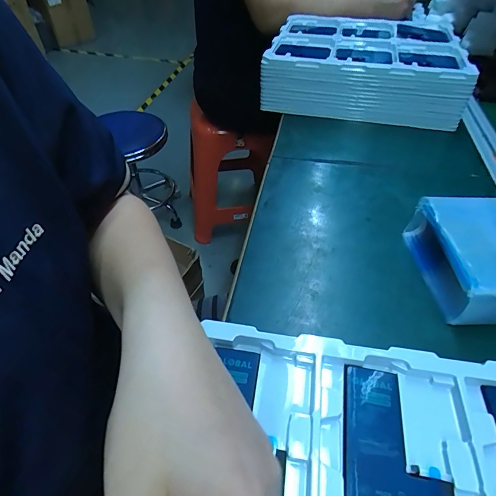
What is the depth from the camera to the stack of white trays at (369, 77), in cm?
62.7
